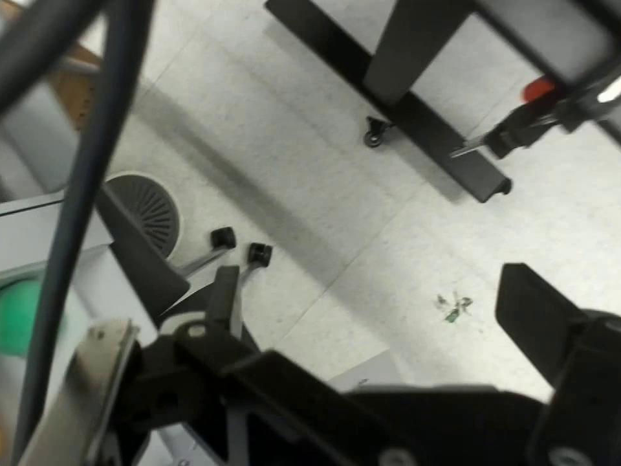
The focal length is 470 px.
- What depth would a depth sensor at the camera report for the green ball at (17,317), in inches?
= 15.3
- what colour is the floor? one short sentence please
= the floor is a pale off-white or light grey.
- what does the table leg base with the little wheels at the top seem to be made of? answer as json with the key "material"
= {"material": "metal"}
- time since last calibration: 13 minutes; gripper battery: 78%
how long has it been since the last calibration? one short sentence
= it's been 13 minutes since the last calibration.
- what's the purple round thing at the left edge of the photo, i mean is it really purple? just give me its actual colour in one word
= green
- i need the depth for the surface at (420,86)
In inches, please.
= 41.5
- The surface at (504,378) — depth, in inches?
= 43.5
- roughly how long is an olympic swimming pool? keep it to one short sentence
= an olympic swimming pool is 50 metres long.
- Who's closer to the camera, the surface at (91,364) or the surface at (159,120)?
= surface at (91,364)
